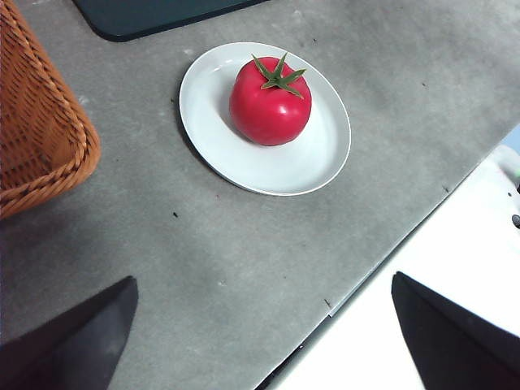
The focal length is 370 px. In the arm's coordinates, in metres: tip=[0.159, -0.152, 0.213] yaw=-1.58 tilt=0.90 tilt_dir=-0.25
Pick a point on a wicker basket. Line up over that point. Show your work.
Wicker basket: at (49, 140)
Where the gripper would land: (198, 353)
Error right in the picture: about -0.130 m
Error up in the picture: about 0.144 m
Picture right, in the arm's axes = (cos(yaw), sin(yaw)) = (cos(-1.58), sin(-1.58)) = (-0.009, -1.000)
Picture up, in the arm's axes = (-sin(yaw), cos(yaw)) = (1.000, -0.009)
Move = error right * picture right + error up * picture up = -0.130 * (-0.009, -1.000) + 0.144 * (1.000, -0.009) = (0.145, 0.129) m
Target = tip + move = (0.159, -0.152) + (0.145, 0.129) = (0.304, -0.023) m
Length of the move = sqrt(0.145^2 + 0.129^2) = 0.194 m
Already lined up (within 0.02 m)? 0.194 >= 0.02, so no
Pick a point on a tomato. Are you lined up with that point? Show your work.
Tomato: at (270, 110)
Where the gripper would land: (198, 353)
Error right in the picture: about 0.039 m
Error up in the picture: about 0.194 m
Picture right, in the arm's axes = (cos(yaw), sin(yaw)) = (cos(-1.58), sin(-1.58)) = (-0.009, -1.000)
Picture up, in the arm's axes = (-sin(yaw), cos(yaw)) = (1.000, -0.009)
Move = error right * picture right + error up * picture up = 0.039 * (-0.009, -1.000) + 0.194 * (1.000, -0.009) = (0.194, -0.041) m
Target = tip + move = (0.159, -0.152) + (0.194, -0.041) = (0.353, -0.193) m
Length of the move = sqrt(0.194^2 + (-0.041)^2) = 0.198 m
Lined up (within 0.02 m)? 0.198 >= 0.02, so no
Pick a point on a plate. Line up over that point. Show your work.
Plate: at (296, 166)
Where the gripper would land: (198, 353)
Error right in the picture: about 0.086 m
Error up in the picture: about 0.182 m
Picture right, in the arm's axes = (cos(yaw), sin(yaw)) = (cos(-1.58), sin(-1.58)) = (-0.009, -1.000)
Picture up, in the arm's axes = (-sin(yaw), cos(yaw)) = (1.000, -0.009)
Move = error right * picture right + error up * picture up = 0.086 * (-0.009, -1.000) + 0.182 * (1.000, -0.009) = (0.181, -0.088) m
Target = tip + move = (0.159, -0.152) + (0.181, -0.088) = (0.340, -0.240) m
Length of the move = sqrt(0.181^2 + (-0.088)^2) = 0.201 m
Already lined up (within 0.02 m)? 0.201 >= 0.02, so no
